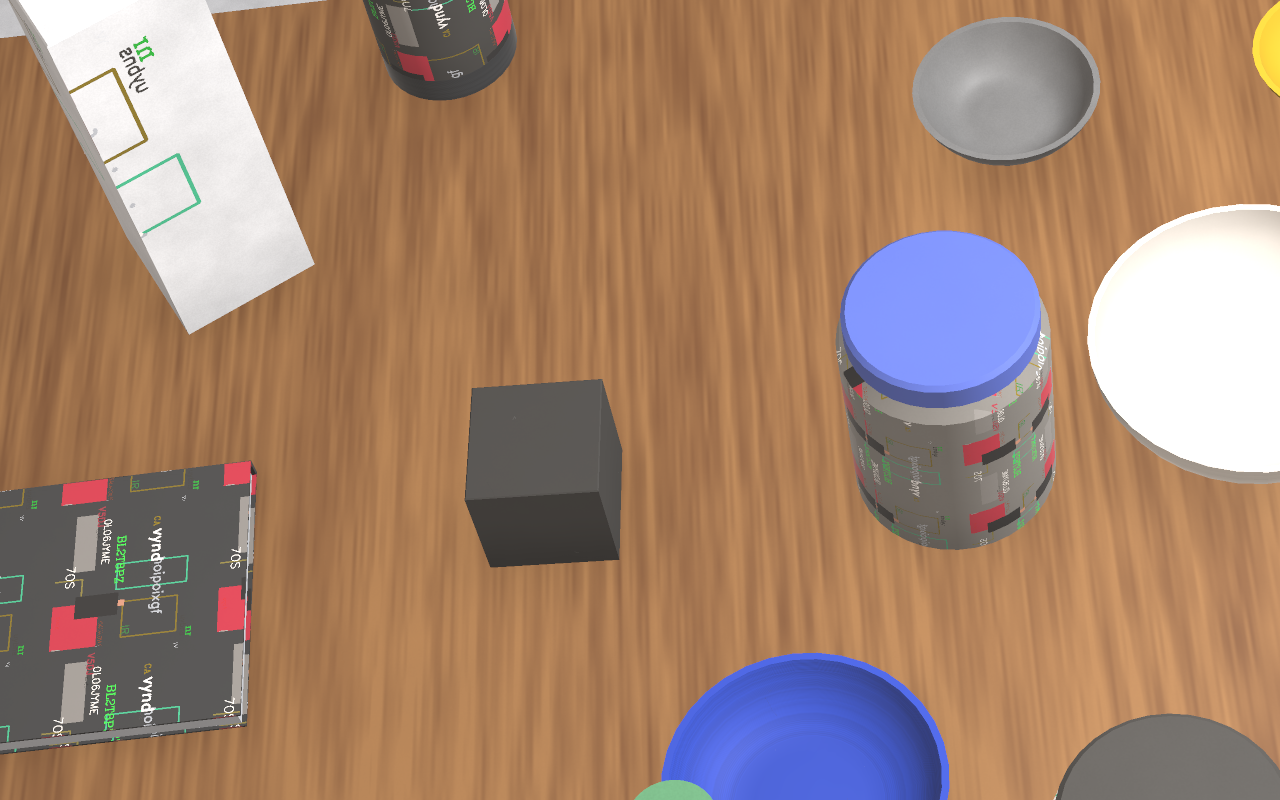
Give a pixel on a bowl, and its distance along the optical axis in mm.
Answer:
(1006, 90), 1295 mm

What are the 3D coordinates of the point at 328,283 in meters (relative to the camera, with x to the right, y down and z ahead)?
(-0.148, -0.056, 1.296)

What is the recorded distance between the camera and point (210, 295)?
1279 mm

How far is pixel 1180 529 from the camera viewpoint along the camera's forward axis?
1153 mm

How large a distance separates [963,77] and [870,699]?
13.28 inches

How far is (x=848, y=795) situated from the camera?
3.617ft

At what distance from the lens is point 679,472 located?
1.207 meters

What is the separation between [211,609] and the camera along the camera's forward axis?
1190 millimetres

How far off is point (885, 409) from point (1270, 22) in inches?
12.88

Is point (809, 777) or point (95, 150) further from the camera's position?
point (95, 150)

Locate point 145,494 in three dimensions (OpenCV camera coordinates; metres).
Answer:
(-0.224, 0.043, 1.230)

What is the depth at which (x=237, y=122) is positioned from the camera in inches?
47.64

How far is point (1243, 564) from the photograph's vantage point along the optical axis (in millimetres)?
1139

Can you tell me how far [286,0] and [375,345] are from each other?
3.828 feet

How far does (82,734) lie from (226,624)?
0.252 feet

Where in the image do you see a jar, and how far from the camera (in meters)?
(948,389), 1.064 meters

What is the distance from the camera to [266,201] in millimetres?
1255

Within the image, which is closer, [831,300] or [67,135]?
[831,300]
